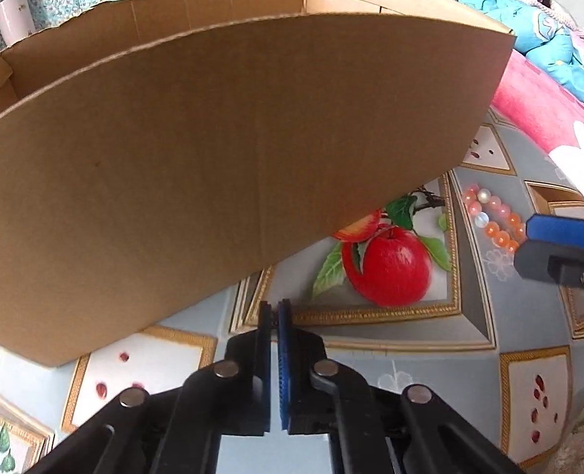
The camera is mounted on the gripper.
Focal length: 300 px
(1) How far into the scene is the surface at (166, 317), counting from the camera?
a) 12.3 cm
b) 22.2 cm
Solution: a
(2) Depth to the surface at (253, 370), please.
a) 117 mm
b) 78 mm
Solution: b
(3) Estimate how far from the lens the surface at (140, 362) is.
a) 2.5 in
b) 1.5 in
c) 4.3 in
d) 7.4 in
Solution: c
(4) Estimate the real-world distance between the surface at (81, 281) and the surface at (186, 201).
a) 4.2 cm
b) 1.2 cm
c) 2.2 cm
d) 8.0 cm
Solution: a
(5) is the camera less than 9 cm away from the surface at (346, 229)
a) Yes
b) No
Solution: b
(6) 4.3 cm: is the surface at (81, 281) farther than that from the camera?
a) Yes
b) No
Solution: a
